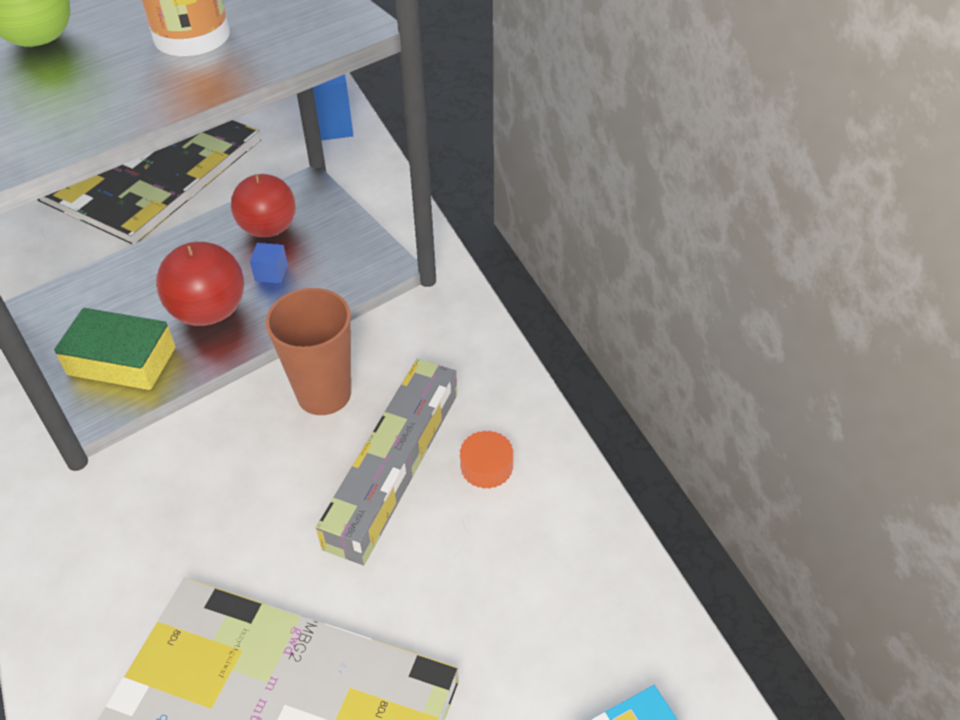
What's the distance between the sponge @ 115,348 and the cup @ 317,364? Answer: 20.5 centimeters
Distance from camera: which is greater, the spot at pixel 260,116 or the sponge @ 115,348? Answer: the spot at pixel 260,116
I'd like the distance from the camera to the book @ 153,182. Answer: 114.2 centimeters
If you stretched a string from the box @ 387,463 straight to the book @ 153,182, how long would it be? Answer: 51.0 centimeters
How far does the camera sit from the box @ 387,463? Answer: 84.9 centimeters
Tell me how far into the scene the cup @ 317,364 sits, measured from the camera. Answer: 86.6 centimeters
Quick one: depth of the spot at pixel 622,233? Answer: 150.5 centimeters
